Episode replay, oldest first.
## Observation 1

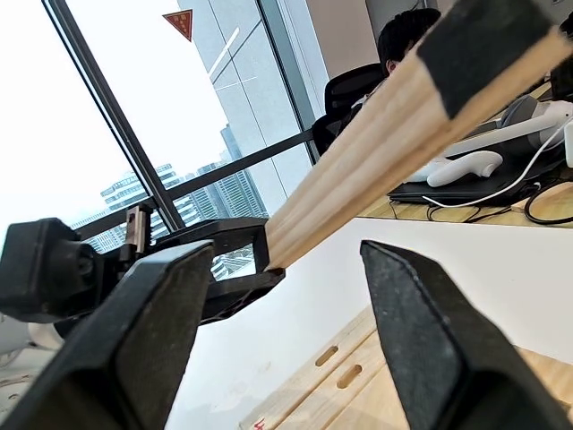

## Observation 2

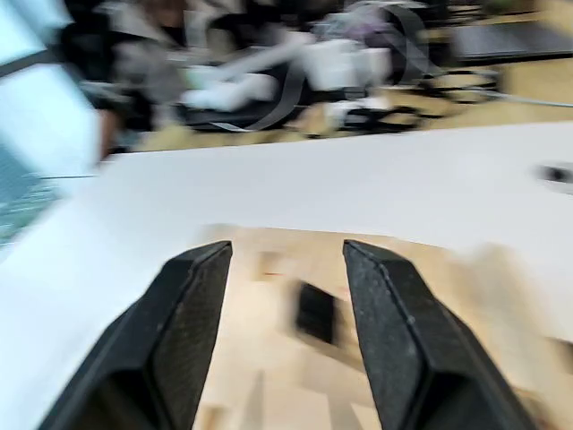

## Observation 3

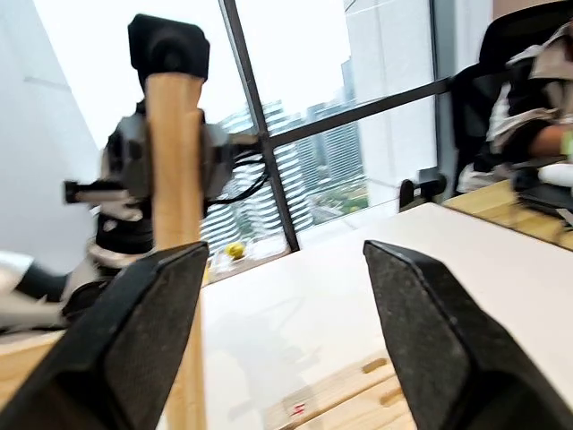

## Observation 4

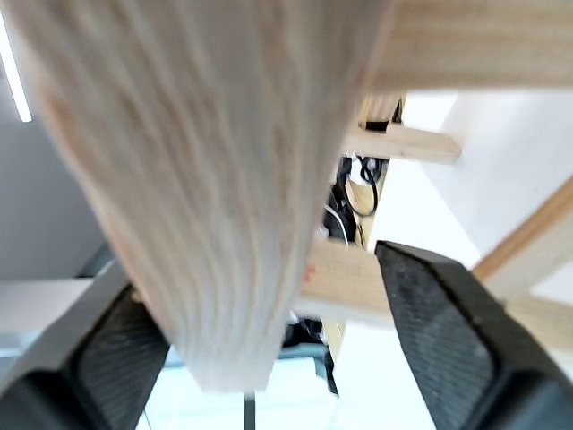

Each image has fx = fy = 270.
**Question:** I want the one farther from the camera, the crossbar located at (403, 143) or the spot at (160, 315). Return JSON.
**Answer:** {"result": "crossbar located at (403, 143)"}

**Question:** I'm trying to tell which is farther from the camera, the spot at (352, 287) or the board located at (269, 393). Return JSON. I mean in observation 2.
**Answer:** {"result": "board located at (269, 393)"}

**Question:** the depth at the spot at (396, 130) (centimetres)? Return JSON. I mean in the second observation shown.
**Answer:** {"result_cm": 43.6}

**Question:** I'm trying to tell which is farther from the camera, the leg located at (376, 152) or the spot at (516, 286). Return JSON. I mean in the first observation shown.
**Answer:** {"result": "spot at (516, 286)"}

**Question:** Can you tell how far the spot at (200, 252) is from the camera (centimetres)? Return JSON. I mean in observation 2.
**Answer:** {"result_cm": 8.3}

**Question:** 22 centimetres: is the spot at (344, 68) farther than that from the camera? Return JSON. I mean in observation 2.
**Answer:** {"result": true}

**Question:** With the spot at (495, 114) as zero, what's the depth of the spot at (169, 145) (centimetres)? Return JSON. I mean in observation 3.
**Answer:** {"result_cm": -75.7}

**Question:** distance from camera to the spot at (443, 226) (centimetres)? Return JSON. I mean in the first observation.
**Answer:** {"result_cm": 48.6}

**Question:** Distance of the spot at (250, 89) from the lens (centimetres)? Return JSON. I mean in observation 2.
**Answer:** {"result_cm": 59.3}

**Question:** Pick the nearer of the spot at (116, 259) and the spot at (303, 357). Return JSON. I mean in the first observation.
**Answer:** {"result": "spot at (116, 259)"}

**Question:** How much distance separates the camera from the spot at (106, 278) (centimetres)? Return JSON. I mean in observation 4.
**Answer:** {"result_cm": 6.7}

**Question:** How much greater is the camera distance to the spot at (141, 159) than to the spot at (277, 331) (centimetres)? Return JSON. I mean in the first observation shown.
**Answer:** {"result_cm": 92.7}

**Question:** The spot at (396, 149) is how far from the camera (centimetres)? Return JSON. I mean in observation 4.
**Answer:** {"result_cm": 24.9}

